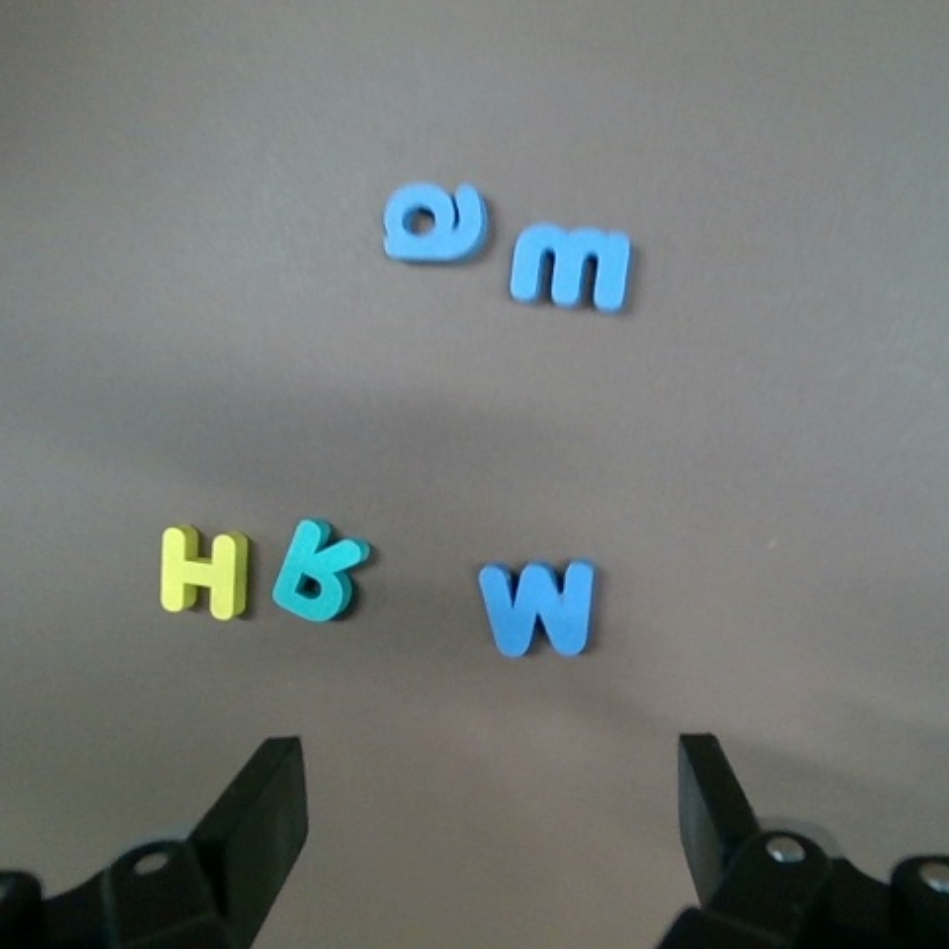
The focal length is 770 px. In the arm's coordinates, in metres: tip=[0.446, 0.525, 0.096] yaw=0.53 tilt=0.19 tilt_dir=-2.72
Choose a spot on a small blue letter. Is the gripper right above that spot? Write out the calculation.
Small blue letter: at (540, 602)
Going straight down, the gripper lands at: (561, 629)
Gap right in the picture ≈ -0.007 m
Gap up in the picture ≈ 0.010 m
Picture right, in the arm's axes = (cos(yaw), sin(yaw)) = (cos(0.53), sin(0.53)) = (0.863, 0.506)
Picture up, in the arm's axes = (-sin(yaw), cos(yaw)) = (-0.506, 0.863)
Move = gap right × picture right + gap up × picture up = -0.007 × (0.863, 0.506) + 0.010 × (-0.506, 0.863) = (-0.011, 0.005) m
Target = tip + move = (0.446, 0.525) + (-0.011, 0.005) = (0.435, 0.530) m
Length of the move = √((-0.011)² + 0.005²) = 0.012 m
Lined up (within 0.02 m)? 0.012 < 0.02, so yes
